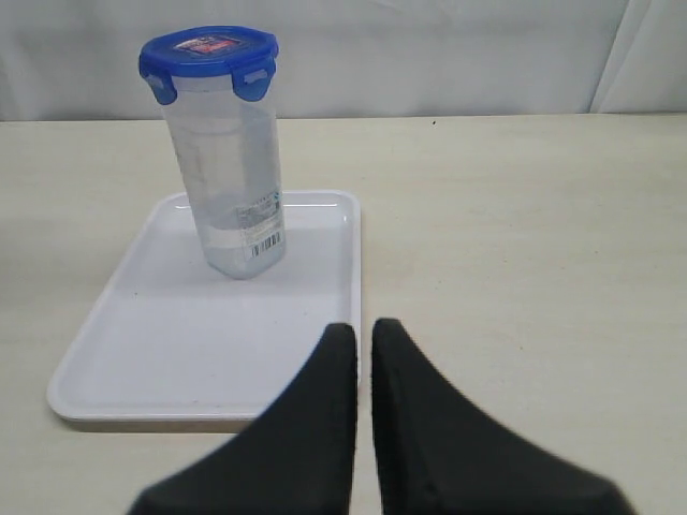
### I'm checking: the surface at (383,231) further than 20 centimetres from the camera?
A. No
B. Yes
B

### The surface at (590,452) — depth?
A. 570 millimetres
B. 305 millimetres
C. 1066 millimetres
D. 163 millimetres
B

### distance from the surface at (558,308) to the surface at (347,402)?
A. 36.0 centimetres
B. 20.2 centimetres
A

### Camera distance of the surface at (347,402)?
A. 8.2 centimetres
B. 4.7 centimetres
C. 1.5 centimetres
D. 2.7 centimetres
A

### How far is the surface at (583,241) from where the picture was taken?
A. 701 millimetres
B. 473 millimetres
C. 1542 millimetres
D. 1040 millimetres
B

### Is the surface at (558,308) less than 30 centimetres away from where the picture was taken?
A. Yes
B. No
B

